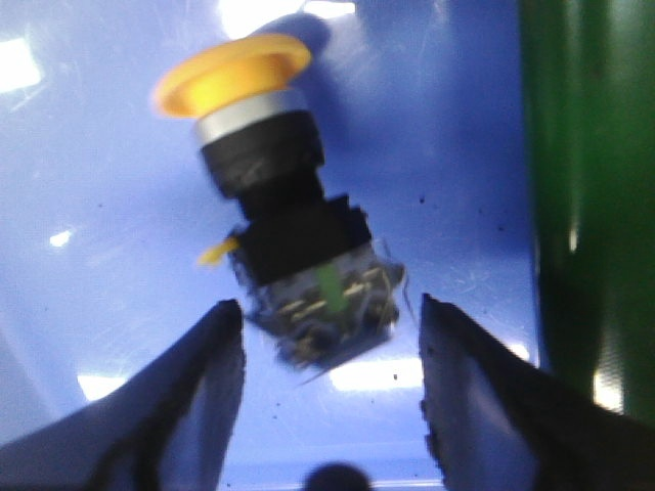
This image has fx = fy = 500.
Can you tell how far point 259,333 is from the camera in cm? ~18.5 cm
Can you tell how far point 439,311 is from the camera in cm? ~11.1 cm
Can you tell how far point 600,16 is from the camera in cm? ~7.9 cm
